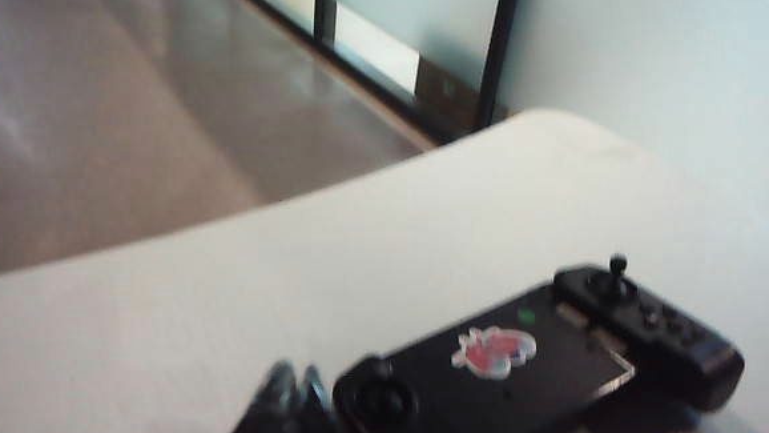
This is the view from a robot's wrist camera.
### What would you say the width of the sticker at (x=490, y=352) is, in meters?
0.037 meters

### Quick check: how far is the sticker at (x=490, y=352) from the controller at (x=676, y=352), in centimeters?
9.7 centimeters

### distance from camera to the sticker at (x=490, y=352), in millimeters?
324 millimeters

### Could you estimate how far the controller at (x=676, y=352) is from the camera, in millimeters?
321 millimeters

